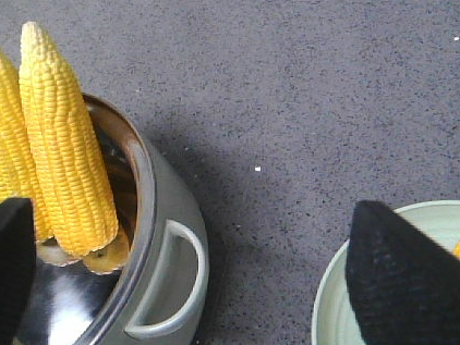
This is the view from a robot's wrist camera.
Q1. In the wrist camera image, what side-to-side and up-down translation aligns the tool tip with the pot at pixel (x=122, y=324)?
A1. The move is 42 millimetres to the left and 162 millimetres down.

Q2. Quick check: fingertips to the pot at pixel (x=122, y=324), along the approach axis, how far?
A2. Approximately 149 millimetres.

